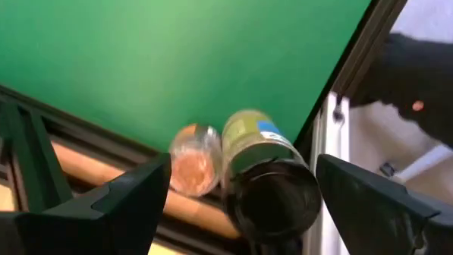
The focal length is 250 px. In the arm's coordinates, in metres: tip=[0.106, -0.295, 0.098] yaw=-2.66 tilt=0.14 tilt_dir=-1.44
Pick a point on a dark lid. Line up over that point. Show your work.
Dark lid: at (266, 172)
Spot straight below the gripper: (220, 117)
Gap right in the picture ≈ 0.014 m
Gap up in the picture ≈ -0.005 m
Picture right, in the arm's axes = (cos(yaw), sin(yaw)) = (cos(-2.66), sin(-2.66)) = (-0.886, -0.463)
Picture up, in the arm's axes = (-sin(yaw), cos(yaw)) = (0.463, -0.886)
Move = gap right × picture right + gap up × picture up = 0.014 × (-0.886, -0.463) + (-0.005) × (0.463, -0.886) = (-0.015, -0.002) m
Goal = tip + move = (0.106, -0.295) + (-0.015, -0.002) = (0.091, -0.297) m
Distance to move = √((-0.015)² + (-0.002)²) = 0.015 m
Lined up to begin with (within 0.02 m)? 0.015 < 0.02, so yes
